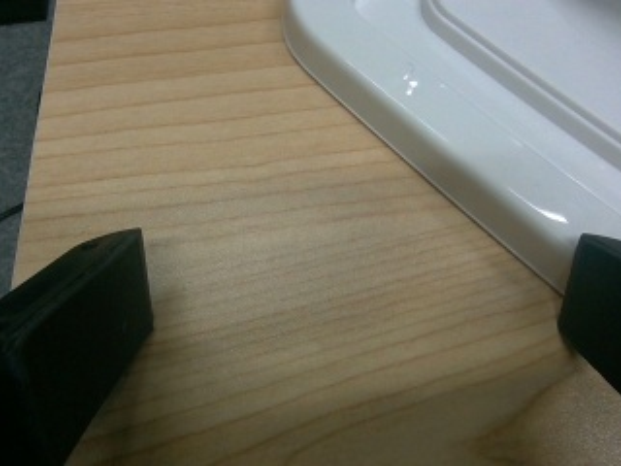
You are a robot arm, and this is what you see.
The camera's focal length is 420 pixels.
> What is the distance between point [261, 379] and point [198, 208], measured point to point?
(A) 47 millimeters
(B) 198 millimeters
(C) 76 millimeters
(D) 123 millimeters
A
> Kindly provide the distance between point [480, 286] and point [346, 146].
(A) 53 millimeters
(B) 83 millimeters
A
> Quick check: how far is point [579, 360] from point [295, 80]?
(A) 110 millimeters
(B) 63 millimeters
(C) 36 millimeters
A
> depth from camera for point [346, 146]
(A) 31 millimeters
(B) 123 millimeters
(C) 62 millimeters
B
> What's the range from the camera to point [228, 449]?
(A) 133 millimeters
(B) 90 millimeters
B
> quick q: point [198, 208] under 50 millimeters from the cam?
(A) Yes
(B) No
B
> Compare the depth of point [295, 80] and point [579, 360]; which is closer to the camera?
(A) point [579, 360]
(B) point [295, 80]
A
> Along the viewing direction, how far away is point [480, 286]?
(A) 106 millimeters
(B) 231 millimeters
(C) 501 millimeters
A
